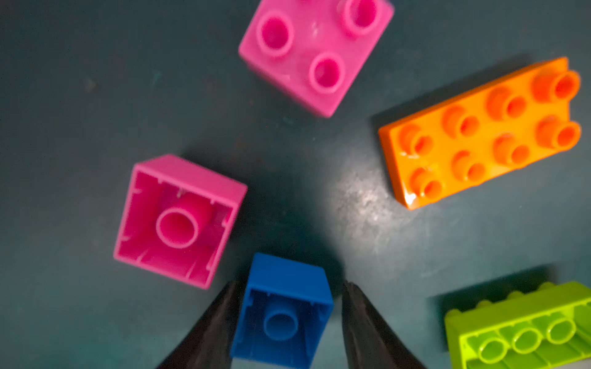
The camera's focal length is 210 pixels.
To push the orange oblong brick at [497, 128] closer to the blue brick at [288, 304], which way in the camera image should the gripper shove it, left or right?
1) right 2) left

2

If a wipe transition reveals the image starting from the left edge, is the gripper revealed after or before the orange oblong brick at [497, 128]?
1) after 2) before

2

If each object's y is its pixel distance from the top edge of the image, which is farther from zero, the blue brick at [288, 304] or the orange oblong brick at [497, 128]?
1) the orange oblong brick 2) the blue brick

2

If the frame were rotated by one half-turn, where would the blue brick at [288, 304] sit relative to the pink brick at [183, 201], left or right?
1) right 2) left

2

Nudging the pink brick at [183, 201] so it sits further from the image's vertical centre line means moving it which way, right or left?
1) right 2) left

2

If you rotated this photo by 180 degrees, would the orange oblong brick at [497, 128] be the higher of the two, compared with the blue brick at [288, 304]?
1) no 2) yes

1

